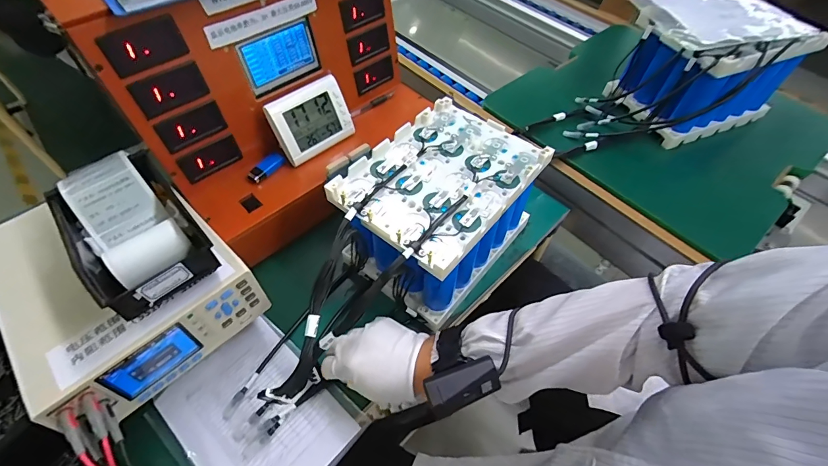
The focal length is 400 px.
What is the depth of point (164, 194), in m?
0.392
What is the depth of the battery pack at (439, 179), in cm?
53.3
